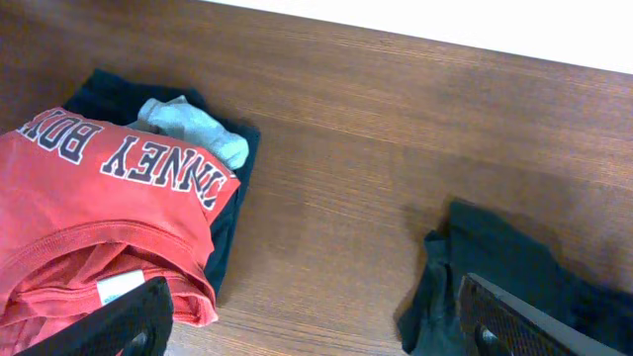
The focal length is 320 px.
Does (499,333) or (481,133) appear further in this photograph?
(481,133)

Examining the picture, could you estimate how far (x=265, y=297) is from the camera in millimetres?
392

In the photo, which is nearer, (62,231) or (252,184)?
(62,231)

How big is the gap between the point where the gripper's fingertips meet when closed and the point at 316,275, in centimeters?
30.8

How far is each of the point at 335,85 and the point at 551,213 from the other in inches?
12.20

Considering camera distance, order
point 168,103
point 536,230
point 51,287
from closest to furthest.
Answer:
point 51,287
point 168,103
point 536,230

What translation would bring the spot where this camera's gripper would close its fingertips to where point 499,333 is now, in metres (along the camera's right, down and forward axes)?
(0.044, 0.003, -0.020)

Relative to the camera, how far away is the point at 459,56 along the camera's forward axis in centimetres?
41.8

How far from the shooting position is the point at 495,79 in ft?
1.350

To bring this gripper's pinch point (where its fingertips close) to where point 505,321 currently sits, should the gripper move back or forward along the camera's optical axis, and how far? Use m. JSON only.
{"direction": "back", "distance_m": 0.023}

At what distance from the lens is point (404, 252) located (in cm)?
39.0

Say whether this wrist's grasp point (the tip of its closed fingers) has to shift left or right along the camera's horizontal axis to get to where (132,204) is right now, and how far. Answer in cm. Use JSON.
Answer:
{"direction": "left", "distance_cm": 16.1}

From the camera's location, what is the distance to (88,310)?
251mm

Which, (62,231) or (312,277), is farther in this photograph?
(312,277)

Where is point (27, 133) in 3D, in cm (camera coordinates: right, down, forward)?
(-26.1, -4.0, 28.6)

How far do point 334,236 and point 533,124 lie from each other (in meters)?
0.288

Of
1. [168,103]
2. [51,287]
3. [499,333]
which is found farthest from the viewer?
[168,103]

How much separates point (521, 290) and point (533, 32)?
293 mm

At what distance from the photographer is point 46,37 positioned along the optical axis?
1.494 feet

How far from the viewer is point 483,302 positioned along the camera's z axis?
3.23 inches

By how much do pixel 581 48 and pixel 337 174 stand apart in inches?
12.79

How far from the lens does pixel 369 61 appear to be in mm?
424

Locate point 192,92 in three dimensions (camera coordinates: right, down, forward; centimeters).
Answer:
(-16.6, -11.5, 42.7)

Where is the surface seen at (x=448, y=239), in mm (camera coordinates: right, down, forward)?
(157, 73, 384)

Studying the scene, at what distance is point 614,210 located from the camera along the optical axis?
383mm

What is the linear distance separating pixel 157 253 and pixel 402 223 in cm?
27.0

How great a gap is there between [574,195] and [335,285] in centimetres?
31.1
